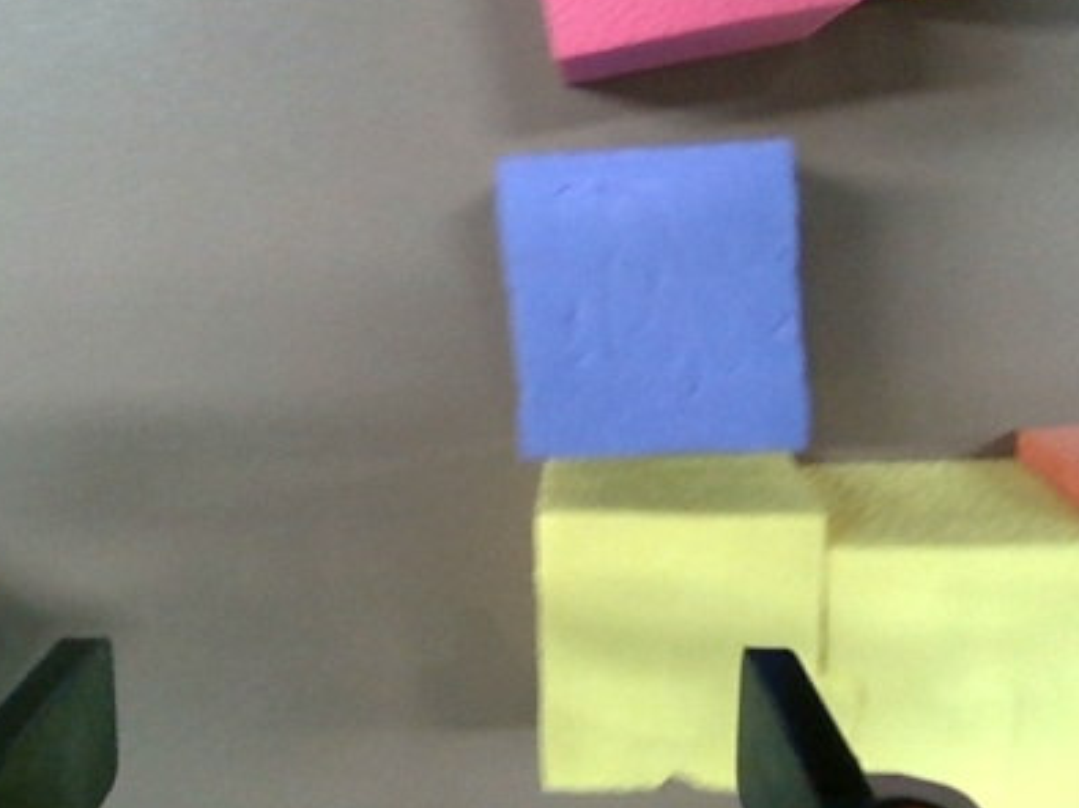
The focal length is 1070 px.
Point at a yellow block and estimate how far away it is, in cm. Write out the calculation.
Location: (680, 562)
Edge pixels: (540, 624), (820, 624)
Size in pixels = 820 - 540 = 280 px
Actual size: about 5.7 cm
Depth = focal length * actual size / size in pixels = 1070 * 5.7 / 280 = 21.8 cm
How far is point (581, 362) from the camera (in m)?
0.212
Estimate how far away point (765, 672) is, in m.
0.138
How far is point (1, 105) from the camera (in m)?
0.281
